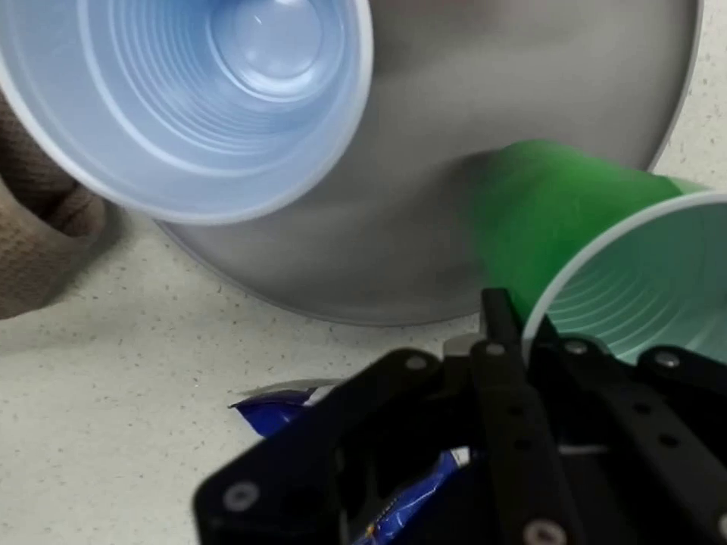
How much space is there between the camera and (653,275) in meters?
0.194

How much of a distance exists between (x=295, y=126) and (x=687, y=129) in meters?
0.188

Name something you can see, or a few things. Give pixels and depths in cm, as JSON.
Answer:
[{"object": "green cup", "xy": [546, 205], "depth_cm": 16.5}, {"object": "blue cup", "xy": [220, 99], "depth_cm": 22.7}]

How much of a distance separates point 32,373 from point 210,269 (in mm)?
133

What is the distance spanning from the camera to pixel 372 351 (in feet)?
1.039

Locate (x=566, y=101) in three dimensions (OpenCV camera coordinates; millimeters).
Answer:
(94, -79, 251)

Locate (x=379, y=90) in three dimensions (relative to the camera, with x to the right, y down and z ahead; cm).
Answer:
(0.7, -8.3, 25.3)

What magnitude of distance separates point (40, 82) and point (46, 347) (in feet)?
0.708

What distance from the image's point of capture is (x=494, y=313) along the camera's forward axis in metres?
0.147

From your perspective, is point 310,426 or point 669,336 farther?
point 669,336

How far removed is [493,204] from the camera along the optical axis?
21.7 cm

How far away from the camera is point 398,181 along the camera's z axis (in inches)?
10.66

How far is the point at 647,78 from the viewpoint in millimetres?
245

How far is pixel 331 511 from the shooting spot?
3.45 inches

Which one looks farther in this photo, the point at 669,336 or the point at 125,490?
the point at 125,490

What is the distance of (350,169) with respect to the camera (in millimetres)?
269

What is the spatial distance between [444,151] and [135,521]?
311mm

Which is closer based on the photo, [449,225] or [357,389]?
[357,389]
